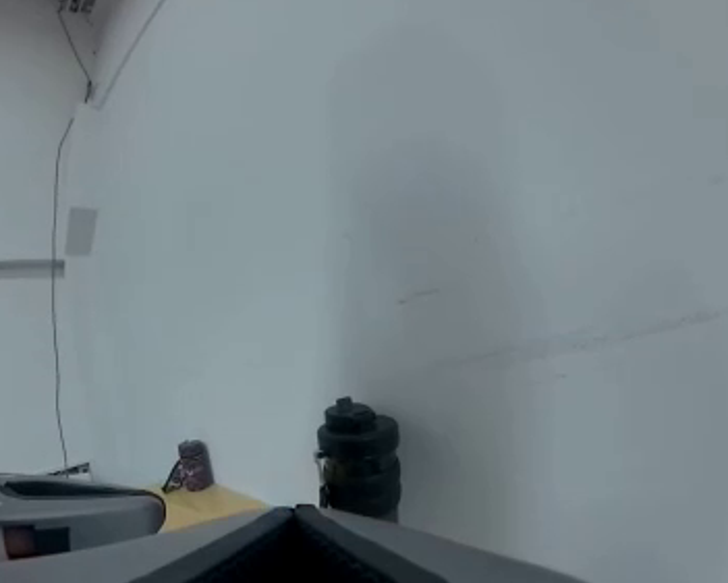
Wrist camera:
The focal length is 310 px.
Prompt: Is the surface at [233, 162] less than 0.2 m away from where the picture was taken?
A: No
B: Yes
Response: A

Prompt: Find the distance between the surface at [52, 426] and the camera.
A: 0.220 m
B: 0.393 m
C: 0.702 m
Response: C

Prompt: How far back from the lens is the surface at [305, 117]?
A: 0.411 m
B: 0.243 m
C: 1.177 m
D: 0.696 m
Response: A

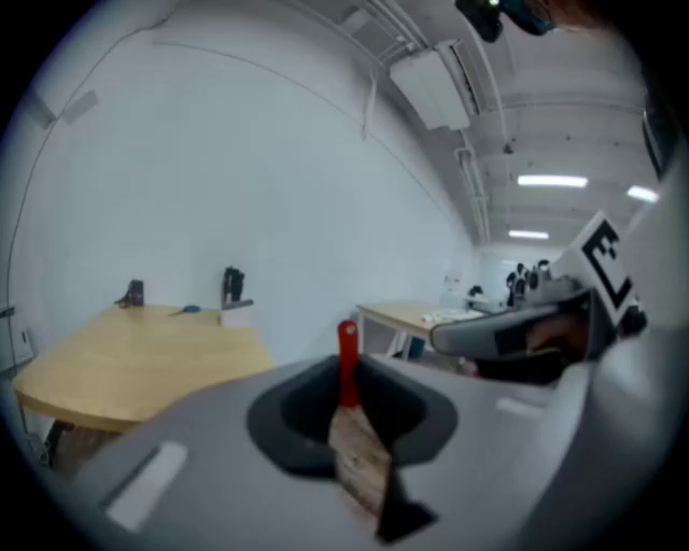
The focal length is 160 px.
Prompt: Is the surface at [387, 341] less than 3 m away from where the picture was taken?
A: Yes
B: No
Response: A

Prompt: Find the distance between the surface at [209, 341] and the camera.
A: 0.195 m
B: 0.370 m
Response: B

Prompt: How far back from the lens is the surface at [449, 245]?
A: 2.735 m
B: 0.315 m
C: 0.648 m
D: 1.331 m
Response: A

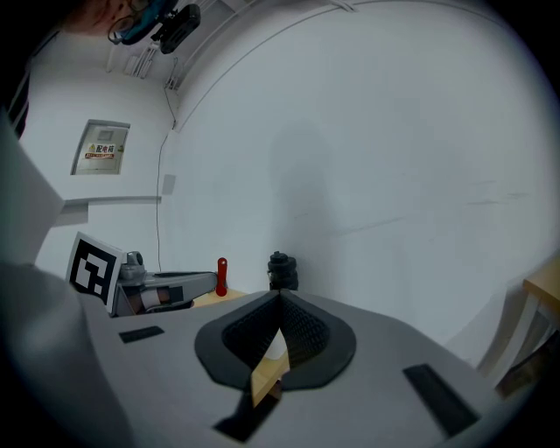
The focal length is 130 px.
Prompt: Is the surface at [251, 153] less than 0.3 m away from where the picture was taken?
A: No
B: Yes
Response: A

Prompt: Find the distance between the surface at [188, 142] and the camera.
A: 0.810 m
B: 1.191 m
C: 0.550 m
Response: A

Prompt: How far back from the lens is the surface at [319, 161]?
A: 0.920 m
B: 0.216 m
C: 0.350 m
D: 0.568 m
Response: C

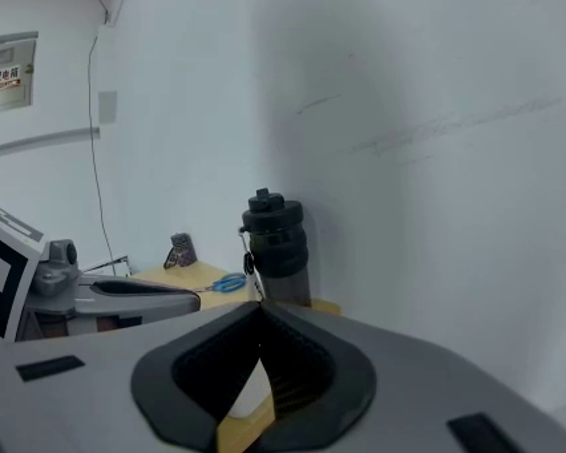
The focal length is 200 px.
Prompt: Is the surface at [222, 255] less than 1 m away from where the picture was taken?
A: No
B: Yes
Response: B

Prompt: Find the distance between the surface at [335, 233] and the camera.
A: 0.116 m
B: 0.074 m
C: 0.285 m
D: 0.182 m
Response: C

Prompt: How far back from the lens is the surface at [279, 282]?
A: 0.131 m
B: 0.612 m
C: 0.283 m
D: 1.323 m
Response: C

